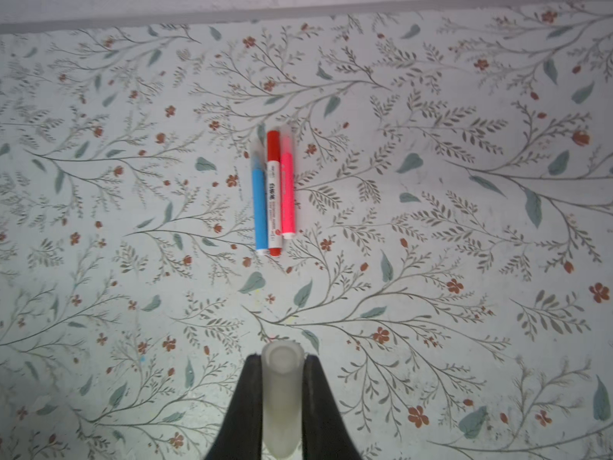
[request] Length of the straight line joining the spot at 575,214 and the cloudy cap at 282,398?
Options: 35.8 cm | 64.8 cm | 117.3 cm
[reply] 35.8 cm
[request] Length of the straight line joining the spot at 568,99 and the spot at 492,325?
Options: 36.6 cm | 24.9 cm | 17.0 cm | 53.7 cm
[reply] 24.9 cm
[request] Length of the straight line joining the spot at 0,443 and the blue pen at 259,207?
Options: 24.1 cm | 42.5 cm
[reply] 42.5 cm
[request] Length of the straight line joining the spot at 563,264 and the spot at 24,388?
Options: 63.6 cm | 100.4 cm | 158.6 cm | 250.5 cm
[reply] 63.6 cm
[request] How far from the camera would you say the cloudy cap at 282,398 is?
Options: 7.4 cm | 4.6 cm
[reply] 7.4 cm
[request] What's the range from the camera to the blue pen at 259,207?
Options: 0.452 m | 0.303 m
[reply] 0.303 m
